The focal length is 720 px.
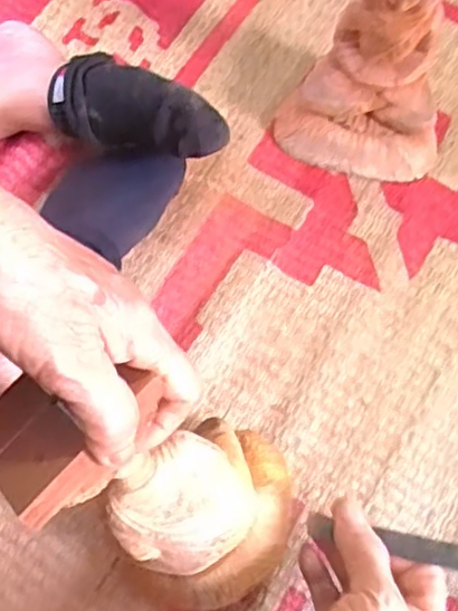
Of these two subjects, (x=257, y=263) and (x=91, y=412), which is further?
(x=257, y=263)

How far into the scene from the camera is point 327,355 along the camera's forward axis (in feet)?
1.66

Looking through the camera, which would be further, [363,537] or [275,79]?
[275,79]

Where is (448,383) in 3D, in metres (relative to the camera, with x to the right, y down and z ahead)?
(0.149, 0.054, 0.502)

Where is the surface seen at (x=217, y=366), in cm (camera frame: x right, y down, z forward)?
(-0.8, 4.3, 49.9)

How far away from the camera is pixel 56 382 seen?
0.26m

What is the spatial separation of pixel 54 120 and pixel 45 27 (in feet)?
0.51

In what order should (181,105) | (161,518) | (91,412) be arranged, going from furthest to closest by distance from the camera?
(181,105) > (161,518) > (91,412)

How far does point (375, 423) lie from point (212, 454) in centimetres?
16.4

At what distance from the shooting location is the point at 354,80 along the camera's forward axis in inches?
20.68

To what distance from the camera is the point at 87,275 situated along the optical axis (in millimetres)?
266

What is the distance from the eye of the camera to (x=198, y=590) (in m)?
0.39

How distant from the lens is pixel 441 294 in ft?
1.73

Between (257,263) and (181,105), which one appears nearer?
(181,105)

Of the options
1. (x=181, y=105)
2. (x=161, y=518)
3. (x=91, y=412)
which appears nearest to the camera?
(x=91, y=412)

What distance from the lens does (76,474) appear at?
285 millimetres

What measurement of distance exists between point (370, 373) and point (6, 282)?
0.31 meters

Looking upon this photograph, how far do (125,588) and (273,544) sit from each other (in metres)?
0.11

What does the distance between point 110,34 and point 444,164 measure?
285 mm

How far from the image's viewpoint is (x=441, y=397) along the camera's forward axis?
1.636 feet

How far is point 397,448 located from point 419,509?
0.04 meters

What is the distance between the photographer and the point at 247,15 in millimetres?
614

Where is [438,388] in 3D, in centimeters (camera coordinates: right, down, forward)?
(14.2, 5.7, 50.0)
